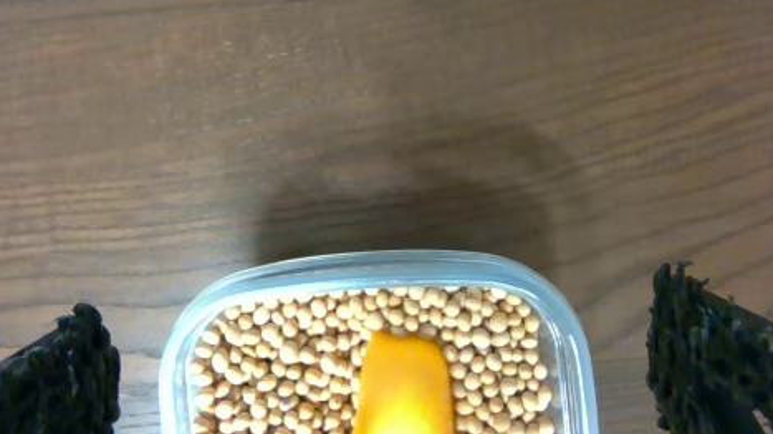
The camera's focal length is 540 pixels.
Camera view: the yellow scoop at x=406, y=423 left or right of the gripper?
right
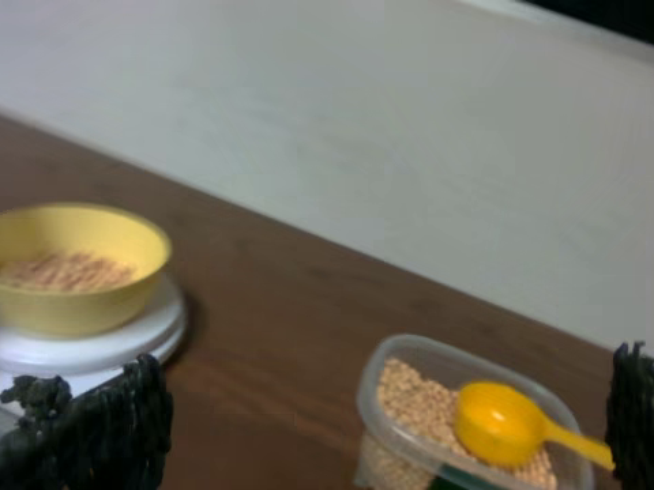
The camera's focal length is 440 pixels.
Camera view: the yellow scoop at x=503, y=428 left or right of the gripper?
right
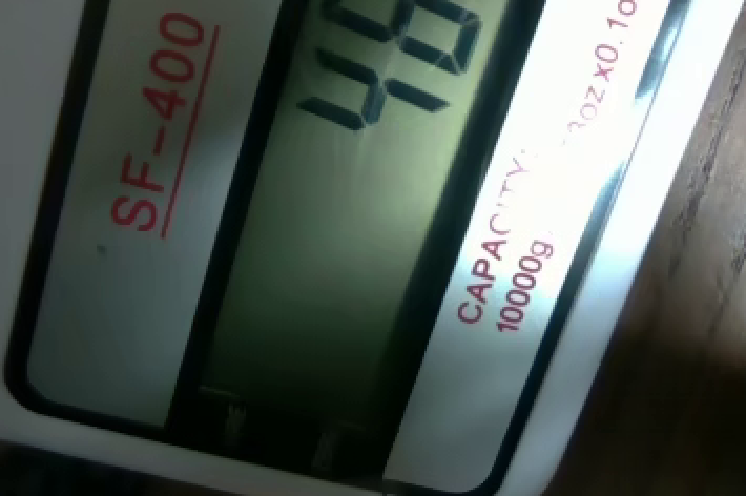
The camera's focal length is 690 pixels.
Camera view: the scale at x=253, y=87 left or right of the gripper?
left
